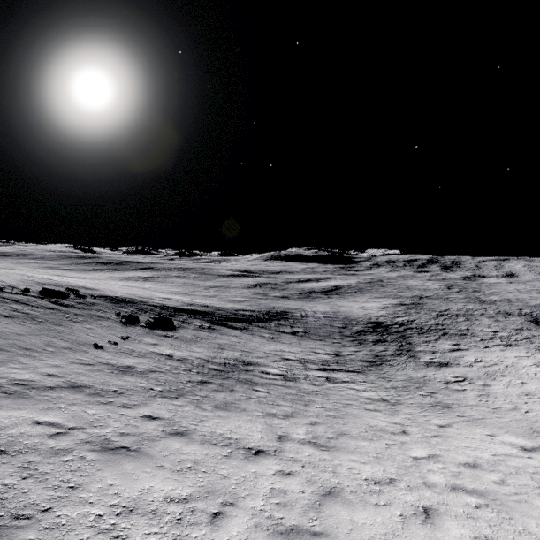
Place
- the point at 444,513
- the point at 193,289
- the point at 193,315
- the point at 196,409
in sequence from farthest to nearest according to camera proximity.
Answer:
the point at 193,289 > the point at 193,315 > the point at 196,409 > the point at 444,513

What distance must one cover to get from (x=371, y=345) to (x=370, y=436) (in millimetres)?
20369

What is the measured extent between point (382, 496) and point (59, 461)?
709 centimetres

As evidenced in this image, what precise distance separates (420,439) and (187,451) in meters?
9.02

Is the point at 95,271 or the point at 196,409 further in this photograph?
the point at 95,271

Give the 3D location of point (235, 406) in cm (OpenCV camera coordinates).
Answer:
(-135, 531, 1106)

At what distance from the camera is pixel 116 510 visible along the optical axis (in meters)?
4.75

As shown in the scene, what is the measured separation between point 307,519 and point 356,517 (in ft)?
3.69

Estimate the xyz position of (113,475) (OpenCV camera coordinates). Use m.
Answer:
(-3.08, 4.04, 5.58)

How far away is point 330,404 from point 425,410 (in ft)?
17.6

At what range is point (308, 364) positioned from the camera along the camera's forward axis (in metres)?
21.4

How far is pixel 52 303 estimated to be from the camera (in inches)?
785

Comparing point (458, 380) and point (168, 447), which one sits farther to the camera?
point (458, 380)

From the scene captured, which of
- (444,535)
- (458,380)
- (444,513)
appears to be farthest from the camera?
(458,380)

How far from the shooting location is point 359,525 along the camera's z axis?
18.5 ft

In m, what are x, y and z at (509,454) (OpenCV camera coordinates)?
(8.73, 6.76, 10.53)

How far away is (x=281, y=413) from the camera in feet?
37.5

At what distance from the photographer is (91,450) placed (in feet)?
20.3

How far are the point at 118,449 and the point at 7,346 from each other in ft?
27.9

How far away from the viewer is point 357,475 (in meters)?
7.63

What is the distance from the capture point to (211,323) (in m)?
28.5

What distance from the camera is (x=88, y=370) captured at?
11.0m

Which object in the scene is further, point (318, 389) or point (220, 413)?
point (318, 389)
